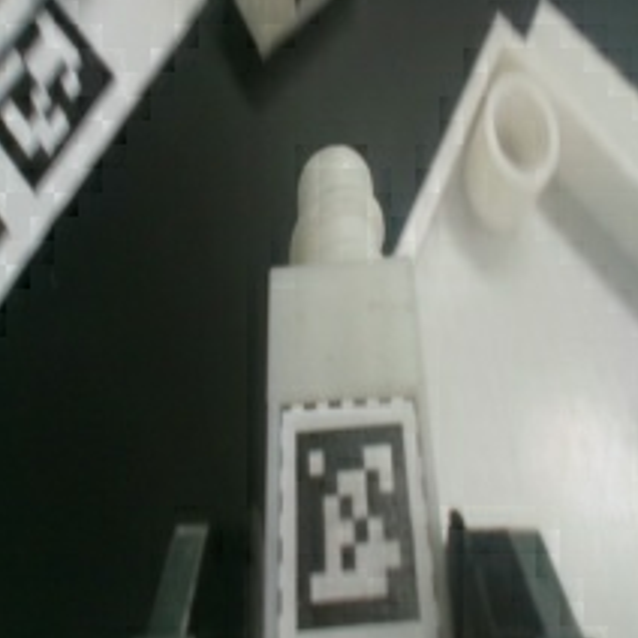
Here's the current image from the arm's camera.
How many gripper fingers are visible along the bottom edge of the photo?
two
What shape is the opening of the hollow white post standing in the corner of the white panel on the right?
round
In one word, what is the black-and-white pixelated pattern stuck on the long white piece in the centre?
marker
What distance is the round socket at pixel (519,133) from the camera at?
~8.8 in
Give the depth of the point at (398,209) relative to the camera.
~8.8 in
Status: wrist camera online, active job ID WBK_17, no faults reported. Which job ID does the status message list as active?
WBK_17
